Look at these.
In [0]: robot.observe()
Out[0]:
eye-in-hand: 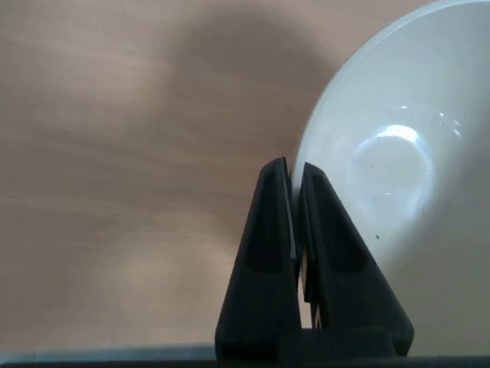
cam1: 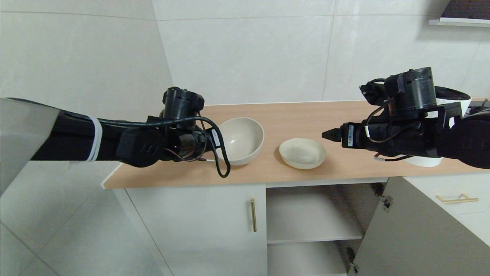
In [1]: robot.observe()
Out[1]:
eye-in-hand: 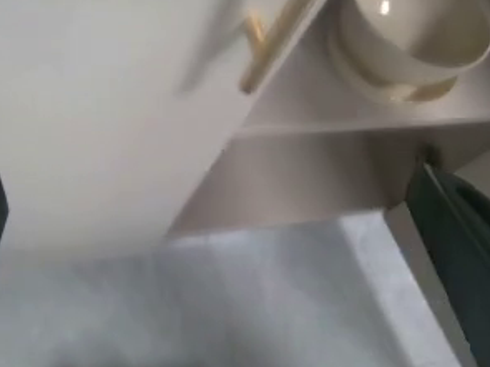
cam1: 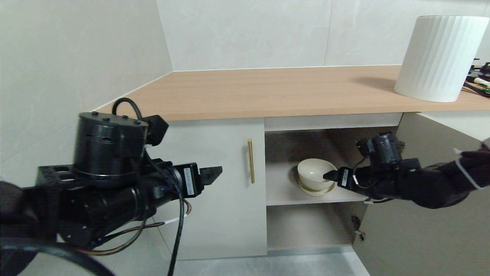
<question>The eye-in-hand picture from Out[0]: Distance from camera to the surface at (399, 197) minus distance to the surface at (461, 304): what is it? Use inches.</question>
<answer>0.8 inches</answer>
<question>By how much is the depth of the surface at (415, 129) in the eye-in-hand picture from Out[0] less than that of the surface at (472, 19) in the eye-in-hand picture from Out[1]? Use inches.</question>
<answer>17.6 inches</answer>
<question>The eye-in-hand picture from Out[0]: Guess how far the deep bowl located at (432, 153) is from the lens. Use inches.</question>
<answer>6.4 inches</answer>
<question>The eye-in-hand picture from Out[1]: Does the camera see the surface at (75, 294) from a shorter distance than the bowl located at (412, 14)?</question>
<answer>no</answer>
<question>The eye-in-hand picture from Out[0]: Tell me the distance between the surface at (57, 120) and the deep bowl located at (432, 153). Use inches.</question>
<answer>7.4 inches</answer>
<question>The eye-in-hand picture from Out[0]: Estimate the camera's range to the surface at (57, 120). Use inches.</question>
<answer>6.7 inches</answer>
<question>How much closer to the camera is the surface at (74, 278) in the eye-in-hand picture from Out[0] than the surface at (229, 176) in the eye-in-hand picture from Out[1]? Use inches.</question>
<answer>25.6 inches</answer>
